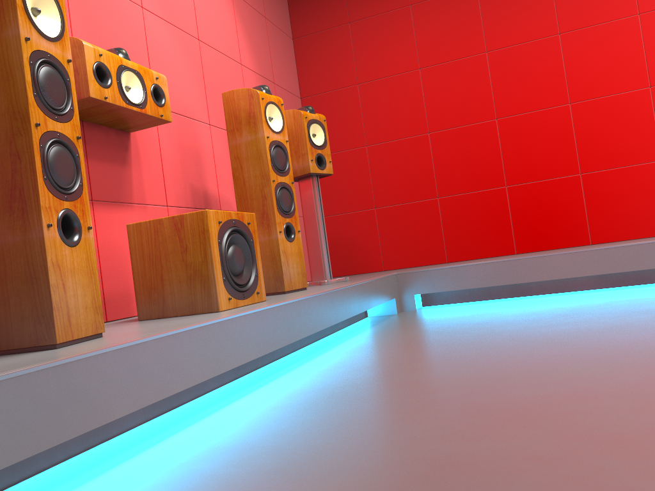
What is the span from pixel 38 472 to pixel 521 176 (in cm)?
365

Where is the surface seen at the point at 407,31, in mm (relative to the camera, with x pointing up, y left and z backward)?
(1647, -613, -4367)

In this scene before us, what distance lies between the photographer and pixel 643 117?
12.5 feet

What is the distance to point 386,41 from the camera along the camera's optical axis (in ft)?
14.5

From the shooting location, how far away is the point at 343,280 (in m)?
3.33

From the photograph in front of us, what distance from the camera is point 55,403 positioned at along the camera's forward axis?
106 cm

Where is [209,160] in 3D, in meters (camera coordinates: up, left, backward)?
(0.48, 0.67, -3.21)

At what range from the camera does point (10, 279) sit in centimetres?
138

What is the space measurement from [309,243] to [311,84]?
183 centimetres

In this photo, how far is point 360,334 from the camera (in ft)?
9.22

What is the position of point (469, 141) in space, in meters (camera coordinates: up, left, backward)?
(0.77, -1.06, -4.22)

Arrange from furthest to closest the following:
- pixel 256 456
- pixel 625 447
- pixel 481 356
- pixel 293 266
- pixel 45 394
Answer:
pixel 293 266
pixel 481 356
pixel 256 456
pixel 45 394
pixel 625 447

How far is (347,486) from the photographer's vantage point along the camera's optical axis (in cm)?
93

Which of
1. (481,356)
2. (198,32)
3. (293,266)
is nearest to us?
(481,356)

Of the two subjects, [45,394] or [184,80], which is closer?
[45,394]

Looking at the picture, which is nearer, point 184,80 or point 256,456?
point 256,456

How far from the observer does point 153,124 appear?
2.51 metres

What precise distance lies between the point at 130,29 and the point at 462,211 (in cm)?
261

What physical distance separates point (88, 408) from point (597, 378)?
3.82 ft

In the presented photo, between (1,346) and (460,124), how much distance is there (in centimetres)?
356

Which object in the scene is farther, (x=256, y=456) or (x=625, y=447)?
(x=256, y=456)

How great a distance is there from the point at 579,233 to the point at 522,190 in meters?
0.49

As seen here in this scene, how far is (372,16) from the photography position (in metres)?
4.46
